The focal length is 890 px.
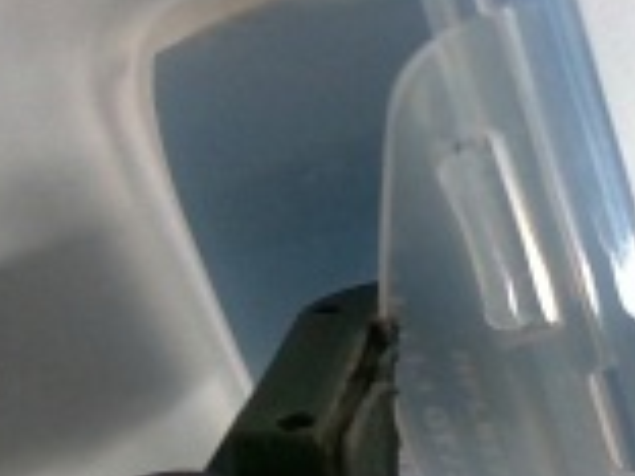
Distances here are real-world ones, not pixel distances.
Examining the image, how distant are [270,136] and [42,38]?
0.037 m

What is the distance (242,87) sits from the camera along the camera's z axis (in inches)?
4.46

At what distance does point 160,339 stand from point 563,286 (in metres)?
0.063

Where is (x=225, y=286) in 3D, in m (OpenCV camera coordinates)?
(-0.012, 0.007, 0.132)

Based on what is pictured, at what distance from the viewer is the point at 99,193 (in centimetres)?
13.0

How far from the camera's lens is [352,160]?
0.107 metres

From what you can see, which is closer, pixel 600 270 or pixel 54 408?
pixel 600 270

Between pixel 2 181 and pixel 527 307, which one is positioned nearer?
pixel 527 307

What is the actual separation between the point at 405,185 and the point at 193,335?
0.045m

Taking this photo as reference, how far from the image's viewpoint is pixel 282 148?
113 millimetres

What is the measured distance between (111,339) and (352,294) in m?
0.039

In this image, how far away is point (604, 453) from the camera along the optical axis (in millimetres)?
88

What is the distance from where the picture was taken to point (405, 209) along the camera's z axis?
3.75 inches

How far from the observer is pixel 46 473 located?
115 millimetres

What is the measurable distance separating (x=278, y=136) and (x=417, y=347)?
3.2cm

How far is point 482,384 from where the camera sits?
0.095m

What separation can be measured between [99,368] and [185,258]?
19 mm

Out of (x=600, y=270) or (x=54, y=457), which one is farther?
(x=54, y=457)

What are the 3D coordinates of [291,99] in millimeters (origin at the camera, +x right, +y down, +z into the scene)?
(-2, -16, 109)

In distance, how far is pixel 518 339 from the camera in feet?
0.293

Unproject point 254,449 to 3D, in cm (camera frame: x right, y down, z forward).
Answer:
(-0.5, 1.8, 7.4)
